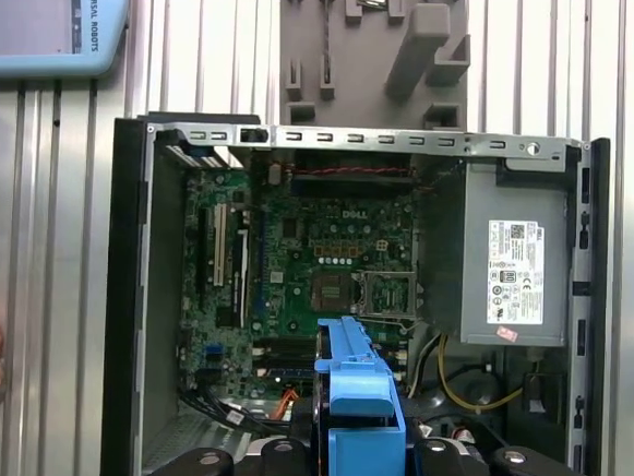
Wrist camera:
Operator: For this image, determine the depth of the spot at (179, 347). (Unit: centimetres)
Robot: The spot at (179, 347) sits about 44.9 centimetres away.
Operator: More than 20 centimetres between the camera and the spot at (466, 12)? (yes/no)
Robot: Yes.
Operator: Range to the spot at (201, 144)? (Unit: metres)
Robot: 0.310 metres from the camera.
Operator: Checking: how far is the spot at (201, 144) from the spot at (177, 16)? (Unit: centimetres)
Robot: About 27.4 centimetres apart.
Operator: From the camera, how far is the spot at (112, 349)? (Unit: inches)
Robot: Approximately 12.0 inches.
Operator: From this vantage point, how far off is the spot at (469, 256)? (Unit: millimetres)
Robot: Its depth is about 322 millimetres.
